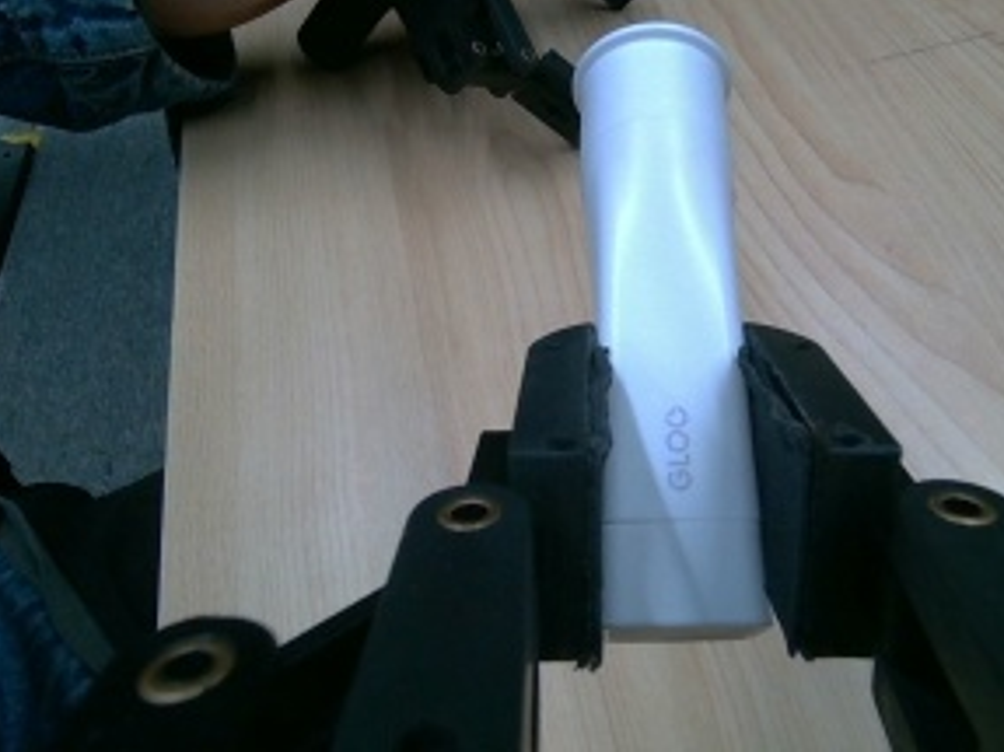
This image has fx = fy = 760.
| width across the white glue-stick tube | 1.6 cm |
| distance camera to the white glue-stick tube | 7.9 cm |
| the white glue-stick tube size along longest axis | 7.3 cm |
